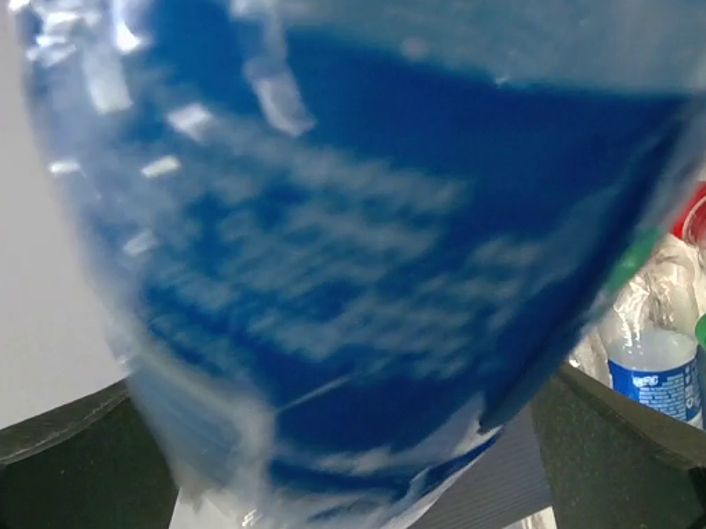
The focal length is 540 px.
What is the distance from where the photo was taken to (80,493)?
0.092 metres

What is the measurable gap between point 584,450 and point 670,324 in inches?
11.01

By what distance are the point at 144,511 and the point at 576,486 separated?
91 mm

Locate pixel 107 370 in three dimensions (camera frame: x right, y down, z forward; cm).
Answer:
(-27.8, 12.0, 62.6)

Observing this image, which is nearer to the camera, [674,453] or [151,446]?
[674,453]

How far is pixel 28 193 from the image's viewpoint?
622mm

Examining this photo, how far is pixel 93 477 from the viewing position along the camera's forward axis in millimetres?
96

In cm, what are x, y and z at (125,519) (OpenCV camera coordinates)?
(-4.5, 5.0, 10.6)

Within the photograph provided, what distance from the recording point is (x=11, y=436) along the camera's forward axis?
0.090m

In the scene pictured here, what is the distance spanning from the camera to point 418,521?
41.9cm

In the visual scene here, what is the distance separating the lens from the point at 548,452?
12.6 centimetres

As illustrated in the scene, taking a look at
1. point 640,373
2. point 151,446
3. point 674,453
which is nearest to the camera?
point 674,453

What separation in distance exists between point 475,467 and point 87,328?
17.70 inches

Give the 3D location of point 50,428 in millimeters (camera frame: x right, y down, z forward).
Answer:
(-51, 28, 93)

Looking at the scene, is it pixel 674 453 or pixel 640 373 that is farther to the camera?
pixel 640 373

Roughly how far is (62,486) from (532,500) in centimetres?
44.1

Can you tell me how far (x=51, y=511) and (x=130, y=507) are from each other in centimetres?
2.7

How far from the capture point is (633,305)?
1.275 feet

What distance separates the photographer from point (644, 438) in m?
0.082

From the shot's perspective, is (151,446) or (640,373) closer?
(151,446)

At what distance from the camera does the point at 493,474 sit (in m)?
0.439

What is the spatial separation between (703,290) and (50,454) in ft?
1.169

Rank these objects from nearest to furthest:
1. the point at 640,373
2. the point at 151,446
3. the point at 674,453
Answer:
the point at 674,453 < the point at 151,446 < the point at 640,373
